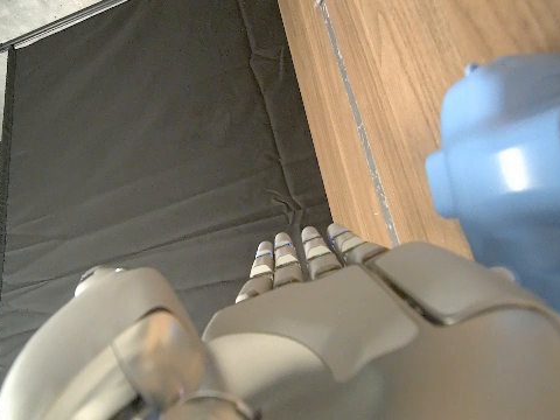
Operator: How far does the camera sit from point (317,16)? (Unit: inches) Just the number.
Robot: 16.0
Operator: How much distance separates the camera from point (425,175)? (Unit: inches) Just the number.
Robot: 8.8
Operator: In three-dimensional space, how far apart are point (330,78) and point (301,208)? (Unit: inches) Just the number.
Robot: 10.0
Operator: I'm checking: point (438,36) further than 20 in from the camera?
Robot: nope
